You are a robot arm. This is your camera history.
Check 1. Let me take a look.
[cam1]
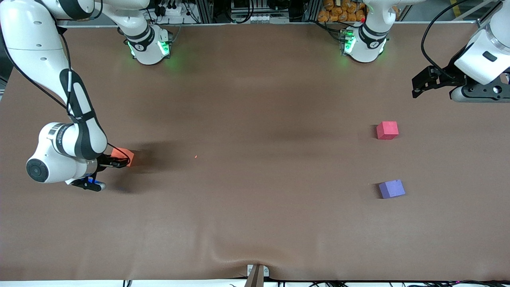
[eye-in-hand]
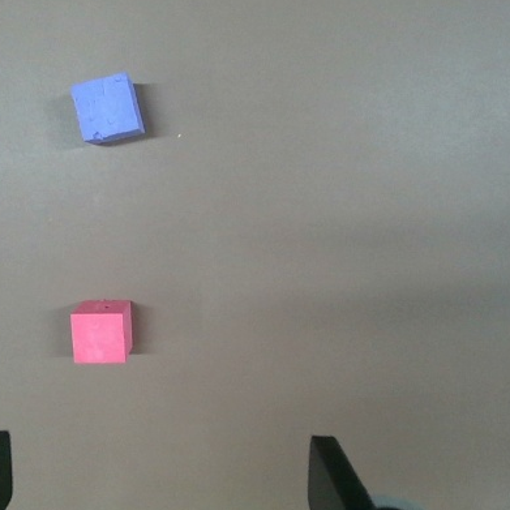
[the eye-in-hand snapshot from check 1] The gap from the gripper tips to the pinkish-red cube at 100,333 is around 42 centimetres.
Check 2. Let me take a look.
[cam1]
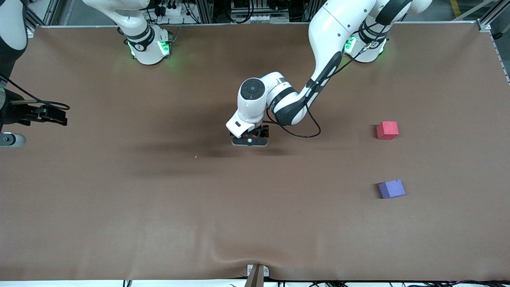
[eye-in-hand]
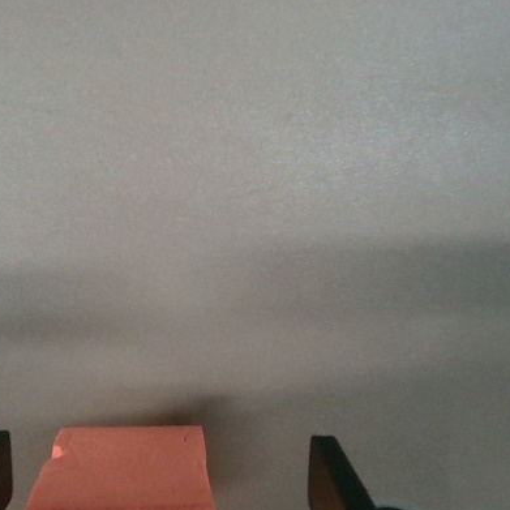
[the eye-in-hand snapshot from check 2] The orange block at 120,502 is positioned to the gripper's left.
